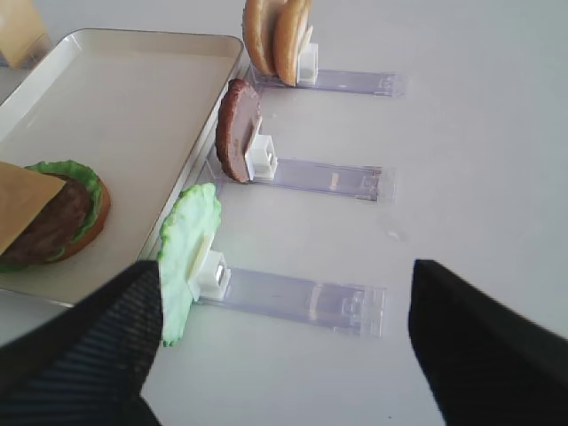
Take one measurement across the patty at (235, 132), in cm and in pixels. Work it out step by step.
Real span ≈ 8.1 cm
Edges: (228, 174), (245, 81)
Span in pixels = √((245 - 228)² + (174 - 81)²) = 95 px
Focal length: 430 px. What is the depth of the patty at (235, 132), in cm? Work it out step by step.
Distance from the camera = focal length · real span / span in pixels = 430 · 8.1 / 95 = 36.7 cm
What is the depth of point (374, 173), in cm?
41.6
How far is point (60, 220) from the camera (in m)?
0.361
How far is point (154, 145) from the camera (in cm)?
46.8
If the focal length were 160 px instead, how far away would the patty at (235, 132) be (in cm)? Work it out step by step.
Distance from the camera = focal length · real span / span in pixels = 160 · 8.1 / 95 = 13.6 cm
